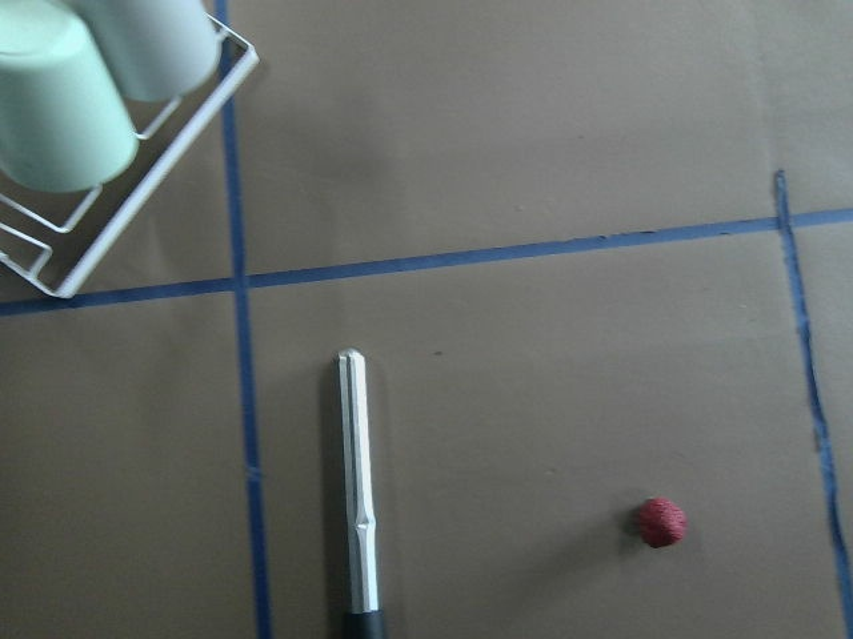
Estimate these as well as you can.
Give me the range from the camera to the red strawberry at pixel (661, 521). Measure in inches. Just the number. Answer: 15.8
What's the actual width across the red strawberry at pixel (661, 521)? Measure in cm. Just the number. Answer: 3.1
